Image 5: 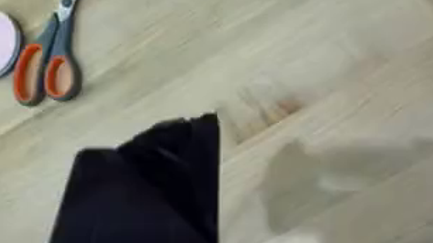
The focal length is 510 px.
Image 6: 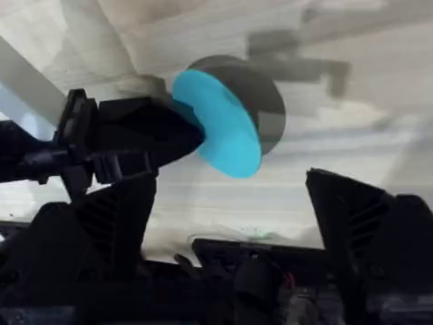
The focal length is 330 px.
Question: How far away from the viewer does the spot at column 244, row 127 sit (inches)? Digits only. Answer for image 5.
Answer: 19.6

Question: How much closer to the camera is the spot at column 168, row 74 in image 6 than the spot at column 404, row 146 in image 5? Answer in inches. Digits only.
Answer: 5.2

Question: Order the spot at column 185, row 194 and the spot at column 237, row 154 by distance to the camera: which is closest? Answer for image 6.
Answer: spot at column 237, row 154

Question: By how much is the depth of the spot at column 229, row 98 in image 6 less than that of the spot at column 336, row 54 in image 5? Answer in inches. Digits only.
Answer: 8.0

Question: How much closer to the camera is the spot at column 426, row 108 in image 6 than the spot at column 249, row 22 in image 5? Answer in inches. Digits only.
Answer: 10.2

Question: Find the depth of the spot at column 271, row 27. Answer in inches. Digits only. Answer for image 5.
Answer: 19.8

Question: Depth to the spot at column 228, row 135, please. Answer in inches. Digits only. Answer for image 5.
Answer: 19.6

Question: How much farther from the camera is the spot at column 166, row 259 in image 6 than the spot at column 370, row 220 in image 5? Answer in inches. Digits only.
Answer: 3.6

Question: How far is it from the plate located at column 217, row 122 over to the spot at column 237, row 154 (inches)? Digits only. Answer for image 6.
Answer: 1.4

